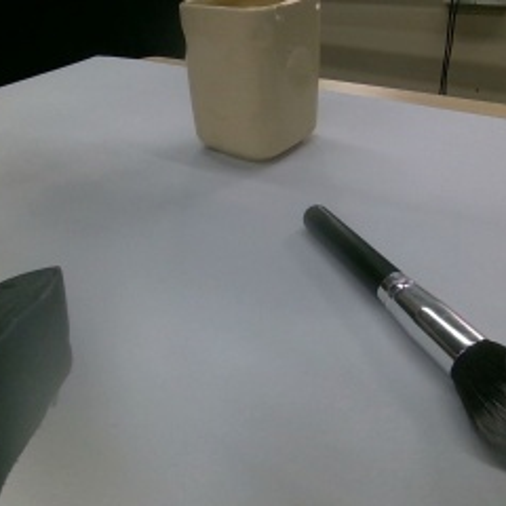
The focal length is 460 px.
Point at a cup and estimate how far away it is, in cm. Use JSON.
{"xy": [251, 36], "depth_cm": 29.4}
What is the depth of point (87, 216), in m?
0.31
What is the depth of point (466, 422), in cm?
16.8
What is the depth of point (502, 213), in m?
0.28
